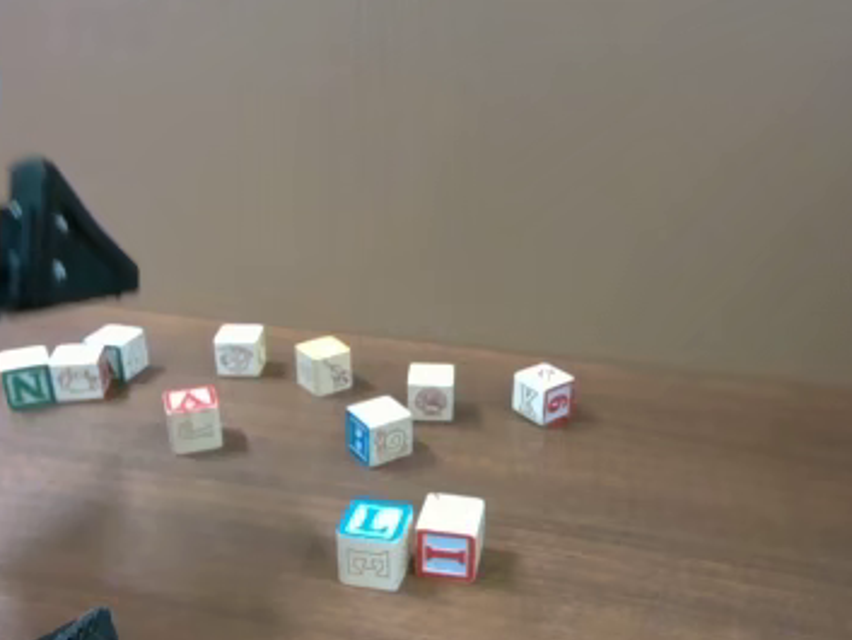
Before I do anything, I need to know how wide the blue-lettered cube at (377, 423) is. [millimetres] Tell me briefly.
About 40 millimeters across.
